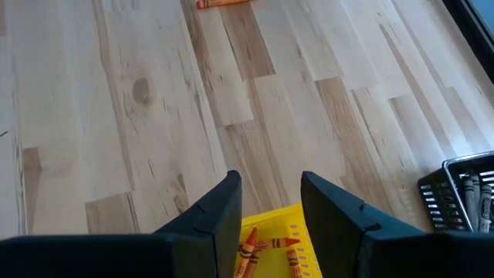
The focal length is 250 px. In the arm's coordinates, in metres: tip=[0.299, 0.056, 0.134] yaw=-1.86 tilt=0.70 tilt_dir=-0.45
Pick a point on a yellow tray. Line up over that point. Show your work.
Yellow tray: pixel (270, 261)
Where the gripper would land: (241, 205)
Error right in the picture ~ 0.028 m
Error up in the picture ~ -0.050 m
Picture right, in the arm's axes = (cos(yaw), sin(yaw)) = (cos(-1.86), sin(-1.86)) = (-0.285, -0.958)
Picture up, in the arm's axes = (-sin(yaw), cos(yaw)) = (0.958, -0.285)
Move = error right * picture right + error up * picture up = 0.028 * (-0.285, -0.958) + (-0.050) * (0.958, -0.285) = (-0.056, -0.013) m
Target = tip + move = (0.299, 0.056) + (-0.056, -0.013) = (0.243, 0.043) m
Distance to move = sqrt((-0.056)**2 + (-0.013)**2) = 0.057 m
Lined up to begin with (within 0.02 m)? 0.057 >= 0.02, so no
